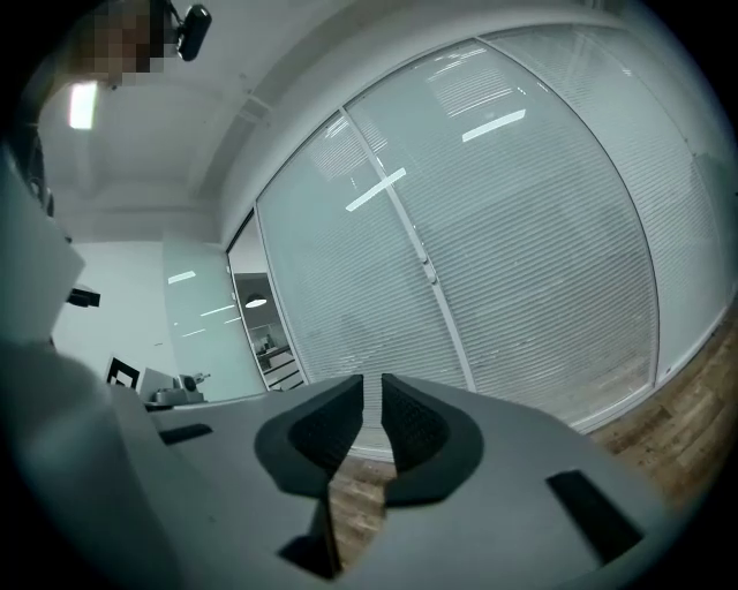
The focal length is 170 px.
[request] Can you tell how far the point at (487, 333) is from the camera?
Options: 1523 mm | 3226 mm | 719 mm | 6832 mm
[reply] 719 mm
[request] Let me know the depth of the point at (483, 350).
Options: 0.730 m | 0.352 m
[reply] 0.730 m
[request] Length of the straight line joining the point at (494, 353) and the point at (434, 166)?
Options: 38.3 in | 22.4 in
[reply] 38.3 in
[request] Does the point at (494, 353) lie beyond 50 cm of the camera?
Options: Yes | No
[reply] Yes
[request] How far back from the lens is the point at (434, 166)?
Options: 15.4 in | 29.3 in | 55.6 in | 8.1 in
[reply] 29.3 in
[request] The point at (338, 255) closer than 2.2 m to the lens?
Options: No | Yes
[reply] Yes
